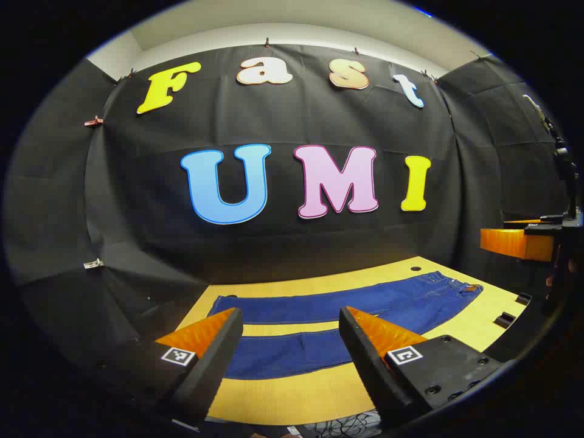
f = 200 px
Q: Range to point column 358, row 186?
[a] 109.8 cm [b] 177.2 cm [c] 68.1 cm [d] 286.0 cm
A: [c] 68.1 cm
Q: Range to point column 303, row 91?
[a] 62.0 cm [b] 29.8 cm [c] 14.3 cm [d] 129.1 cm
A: [a] 62.0 cm
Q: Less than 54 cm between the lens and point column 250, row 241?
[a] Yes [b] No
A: [b] No
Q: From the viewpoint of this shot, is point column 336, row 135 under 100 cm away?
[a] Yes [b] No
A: [a] Yes
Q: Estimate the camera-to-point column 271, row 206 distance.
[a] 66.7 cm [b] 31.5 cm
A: [a] 66.7 cm
